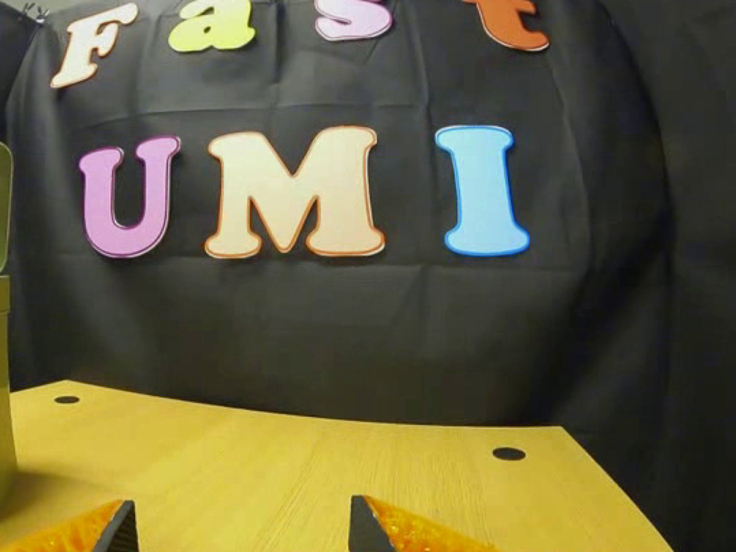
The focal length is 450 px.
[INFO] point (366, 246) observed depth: 82.5 cm
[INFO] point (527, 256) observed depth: 79.7 cm
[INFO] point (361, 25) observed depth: 84.5 cm
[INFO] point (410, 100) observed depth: 82.8 cm
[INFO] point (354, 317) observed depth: 82.3 cm
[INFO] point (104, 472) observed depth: 45.3 cm
